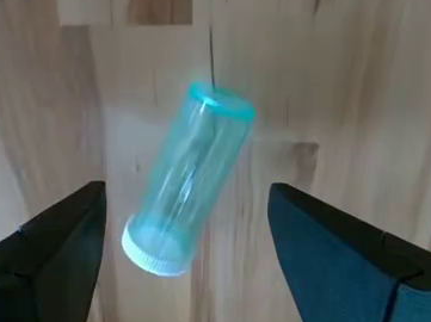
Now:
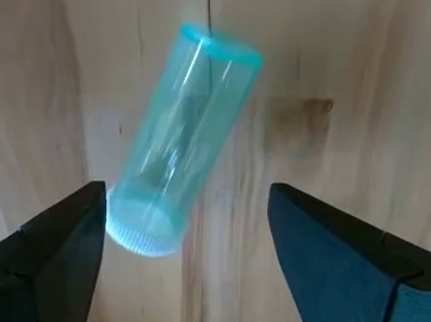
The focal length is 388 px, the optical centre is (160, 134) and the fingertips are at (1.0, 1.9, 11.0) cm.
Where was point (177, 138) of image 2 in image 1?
[185, 176]
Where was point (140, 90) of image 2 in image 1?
[155, 134]
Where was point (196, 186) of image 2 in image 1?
[202, 217]
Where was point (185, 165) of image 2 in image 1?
[192, 198]
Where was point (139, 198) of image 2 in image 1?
[153, 226]
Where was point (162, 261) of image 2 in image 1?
[174, 281]
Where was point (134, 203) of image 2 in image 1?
[149, 231]
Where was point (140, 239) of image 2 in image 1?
[154, 262]
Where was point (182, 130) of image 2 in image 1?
[189, 169]
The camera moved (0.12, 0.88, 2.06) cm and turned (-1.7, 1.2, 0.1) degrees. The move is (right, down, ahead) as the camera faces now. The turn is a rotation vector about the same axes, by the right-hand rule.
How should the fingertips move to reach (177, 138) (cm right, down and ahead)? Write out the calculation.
In image 1: (185, 176)
Lens distortion: small
With the camera's turn undone = (185, 176) rotated by (1.7, -1.2, -0.1) degrees = (177, 164)
Shift in y = 164 - 138 = 26 px
Pixels from centre = 164 - 134 = 30 px
Depth = (focal length * move down - pixels from centre * move ahead) / shift = (388 * 0.88 - 30 * 2.06) / 26 = (341.44 - 61.8) / 26 = 279.64 / 26 = 10.8 cm
Right of the camera = (x - centre x) * depth / focal length = (177 - 160) * 10.8 / 388 = 0.5 cm
Down from the camera = (y - centre y) * depth / focal length = (138 - 134) * 10.8 / 388 = 0.1 cm
From the fingertips = (right, down, depth) - fingertips = (0.5, 0.1, 10.8) - (1.0, 1.9, 11.0) = (-0.5, -1.8, -0.2) cm
Between the fingers? maybe
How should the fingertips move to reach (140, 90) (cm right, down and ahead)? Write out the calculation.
In image 1: (155, 134)
Lens distortion: small
With the camera's turn undone = (155, 134) rotated by (1.7, -1.2, -0.1) degrees = (147, 122)
Shift in y = 122 - 90 = 32 px
Pixels from centre = 122 - 134 = -12 px
Depth = (focal length * move down - pixels from centre * move ahead) / shift = (388 * 0.88 - (-12) * 2.06) / 32 = (341.44 - (-24.72)) / 32 = 366.16 / 32 = 11.4 cm
Right of the camera = (x - centre x) * depth / focal length = (140 - 160) * 11.4 / 388 = -0.6 cm
Down from the camera = (y - centre y) * depth / focal length = (90 - 134) * 11.4 / 388 = -1.3 cm
From the fingertips = (right, down, depth) - fingertips = (-0.6, -1.3, 11.4) - (1.0, 1.9, 11.0) = (-1.6, -3.2, 0.4) cm
Between the fingers? no
